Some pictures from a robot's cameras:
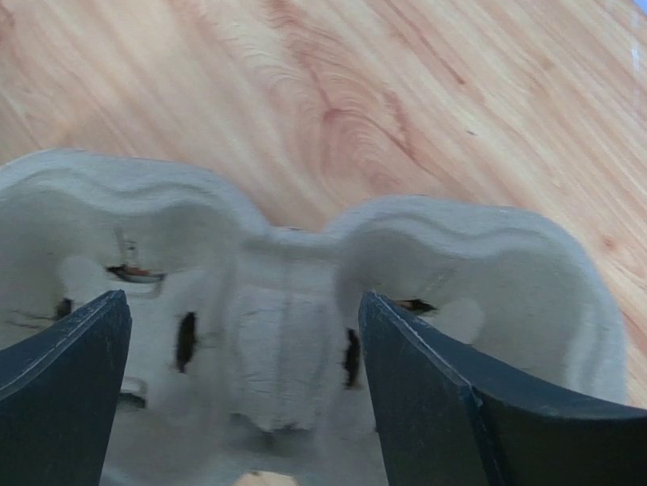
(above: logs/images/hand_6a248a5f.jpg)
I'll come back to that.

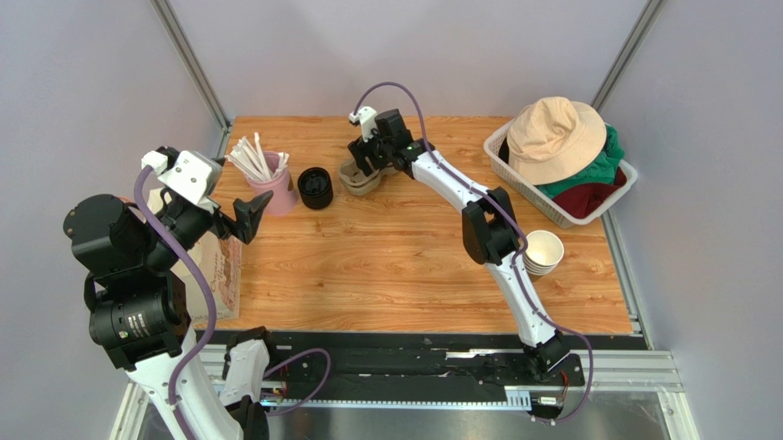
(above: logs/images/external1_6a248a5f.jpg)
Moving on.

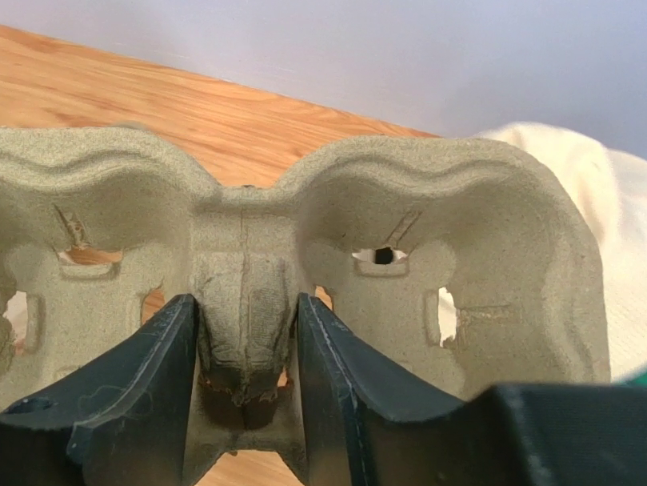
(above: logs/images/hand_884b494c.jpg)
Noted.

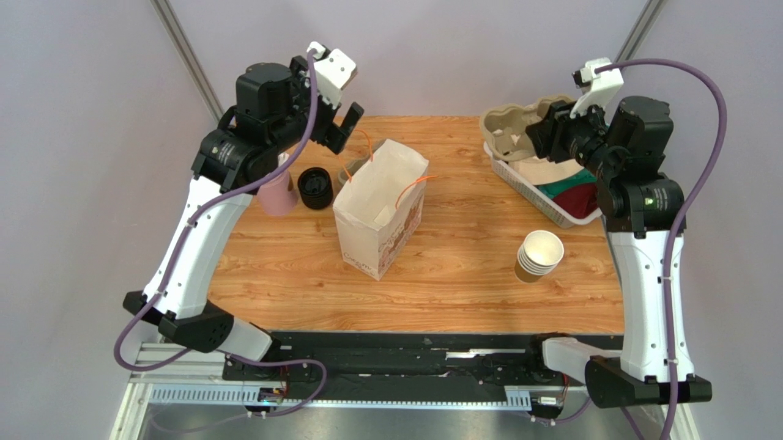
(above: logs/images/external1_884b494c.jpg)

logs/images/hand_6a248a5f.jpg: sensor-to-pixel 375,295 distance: 14 centimetres
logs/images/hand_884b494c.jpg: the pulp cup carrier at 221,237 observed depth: 14 centimetres
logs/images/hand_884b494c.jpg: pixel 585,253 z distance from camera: 15 centimetres
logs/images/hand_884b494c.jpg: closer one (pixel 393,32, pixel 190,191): pixel 190,191
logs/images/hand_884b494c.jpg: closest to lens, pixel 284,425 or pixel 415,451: pixel 415,451
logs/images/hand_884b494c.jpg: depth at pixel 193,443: 13 centimetres
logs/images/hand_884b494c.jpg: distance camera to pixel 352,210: 16 centimetres
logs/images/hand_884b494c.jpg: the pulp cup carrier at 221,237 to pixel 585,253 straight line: 10 centimetres
